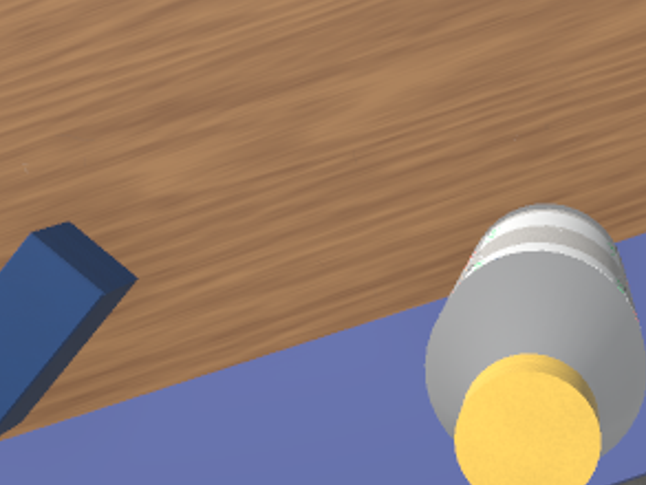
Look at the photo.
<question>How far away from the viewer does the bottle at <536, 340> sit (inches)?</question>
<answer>About 8.8 in from the camera.</answer>
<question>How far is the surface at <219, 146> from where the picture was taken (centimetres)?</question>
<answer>That's 38.1 cm.</answer>
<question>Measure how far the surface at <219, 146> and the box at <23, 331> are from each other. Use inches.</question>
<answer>They're about 3.6 in apart.</answer>
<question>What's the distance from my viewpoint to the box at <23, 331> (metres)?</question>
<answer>Estimated at 0.378 m.</answer>
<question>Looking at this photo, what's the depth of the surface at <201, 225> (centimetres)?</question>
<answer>Close to 38.8 cm.</answer>
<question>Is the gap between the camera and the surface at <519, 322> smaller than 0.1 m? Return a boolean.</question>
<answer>False</answer>
